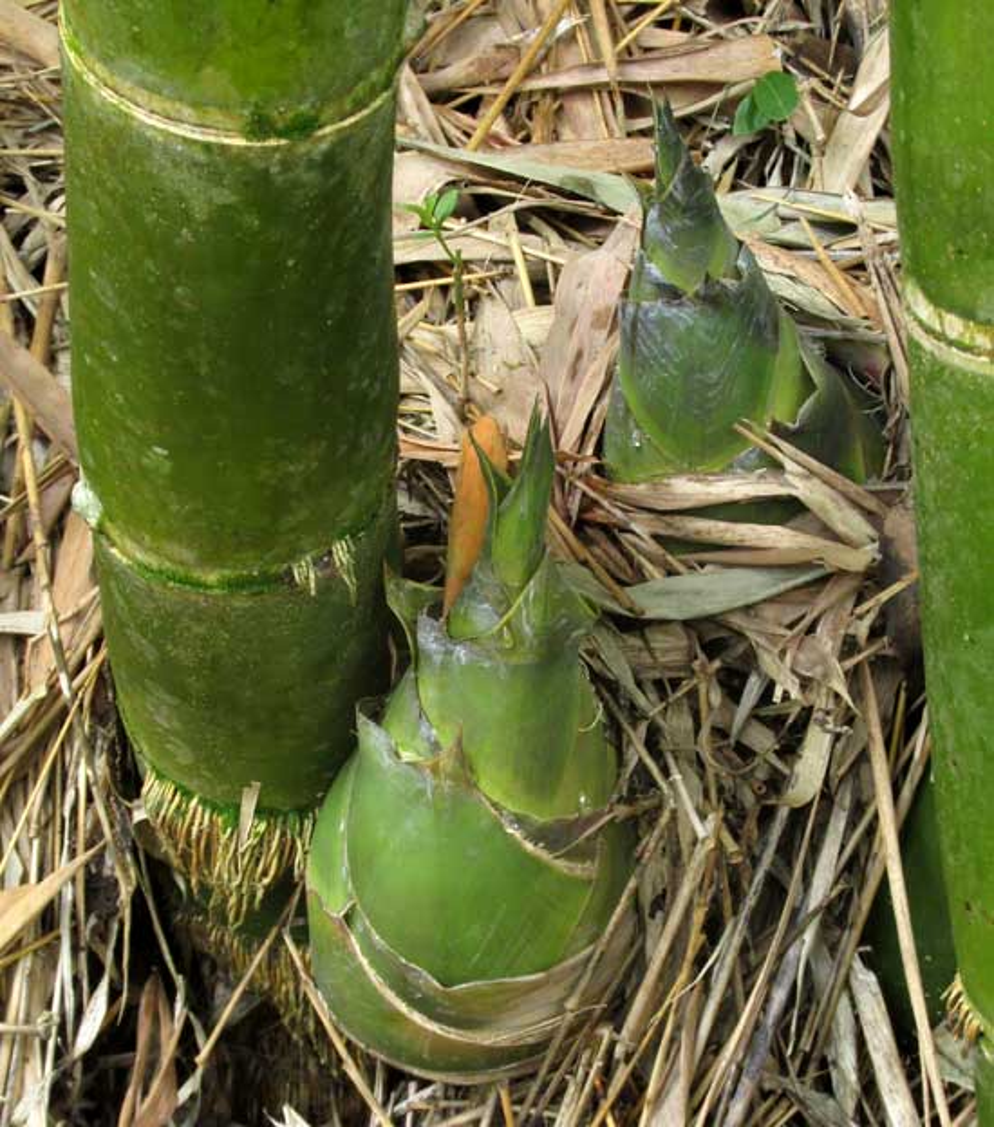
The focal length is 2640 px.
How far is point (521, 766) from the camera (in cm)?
96.8
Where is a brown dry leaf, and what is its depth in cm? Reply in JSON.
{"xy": [675, 65], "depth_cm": 133.9}
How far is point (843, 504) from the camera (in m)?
1.091
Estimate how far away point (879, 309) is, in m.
1.198
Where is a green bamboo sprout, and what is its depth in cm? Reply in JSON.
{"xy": [476, 820], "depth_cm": 96.4}
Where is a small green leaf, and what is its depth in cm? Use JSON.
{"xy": [767, 103], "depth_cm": 129.3}
